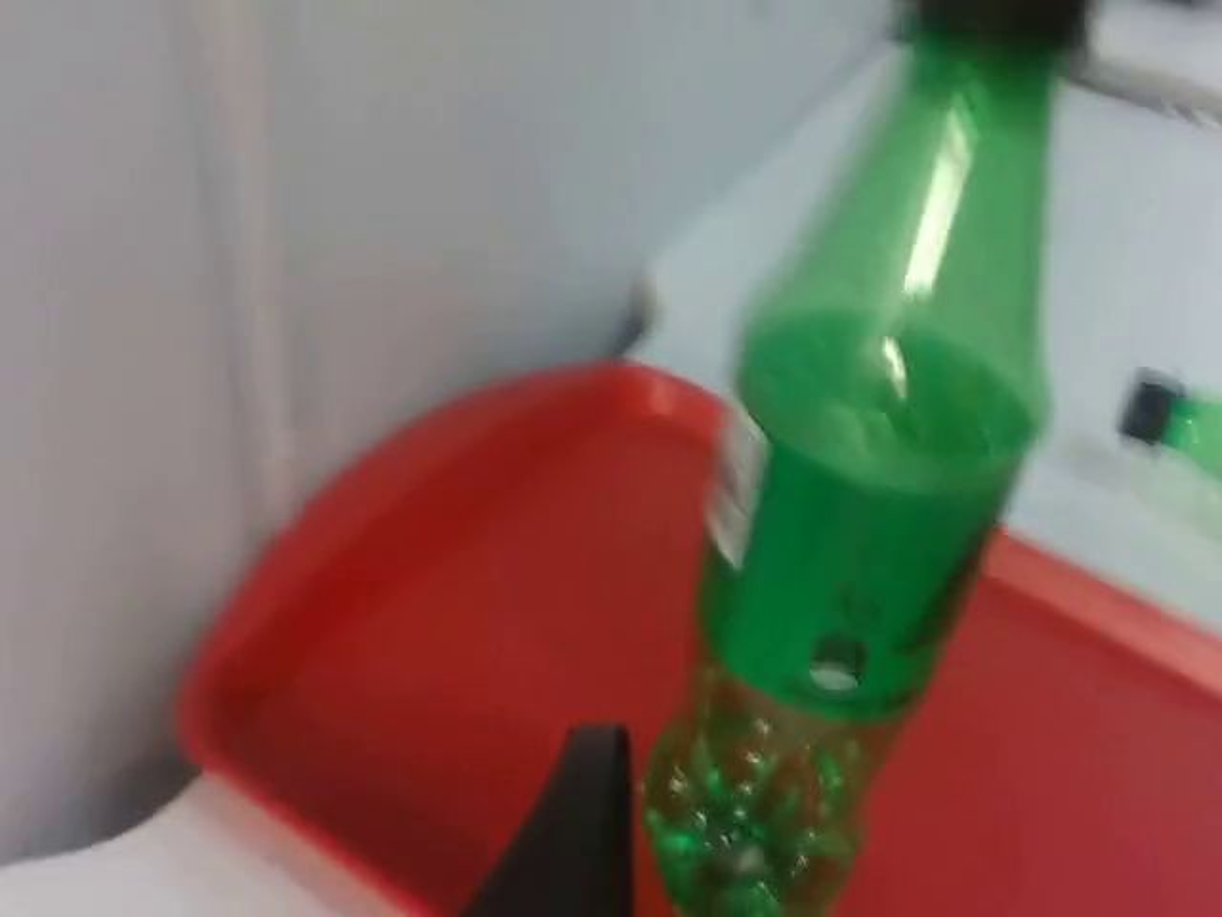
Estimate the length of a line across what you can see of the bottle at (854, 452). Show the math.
Real span ≈ 5.3 cm
Opposite edges: (730, 425), (1013, 487)
Span in pixels = √((1013 - 730)² + (487 - 425)²) = 290 px
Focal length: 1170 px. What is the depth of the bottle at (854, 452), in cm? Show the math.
Distance = focal length · real span / span in pixels = 1170 · 5.3 / 290 = 21.4 cm
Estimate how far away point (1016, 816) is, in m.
0.361
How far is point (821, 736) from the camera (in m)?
0.250
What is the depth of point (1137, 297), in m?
0.646
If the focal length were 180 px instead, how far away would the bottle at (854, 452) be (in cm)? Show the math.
Distance = focal length · real span / span in pixels = 180 · 5.3 / 290 = 3.3 cm
